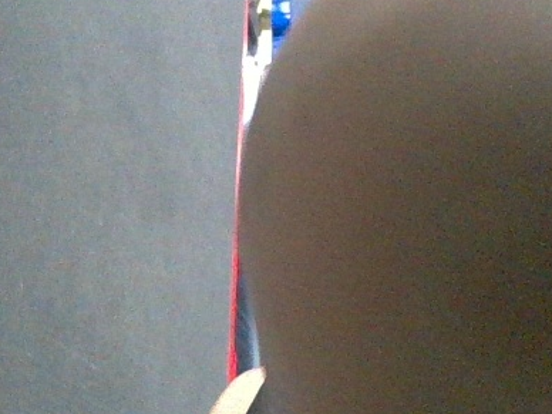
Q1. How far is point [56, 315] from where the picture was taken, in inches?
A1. That's 13.0 inches.

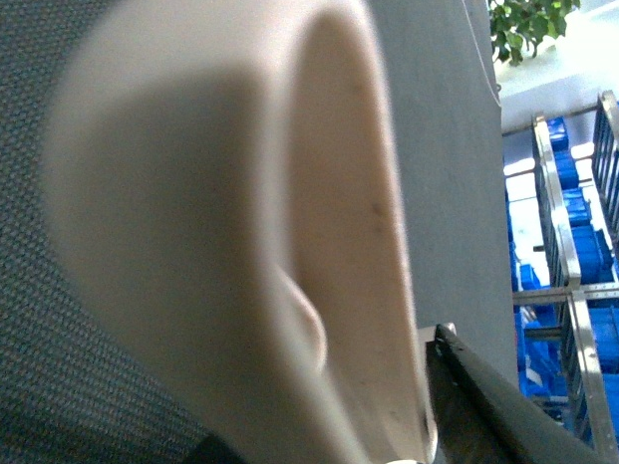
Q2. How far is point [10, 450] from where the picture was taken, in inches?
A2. That's 3.4 inches.

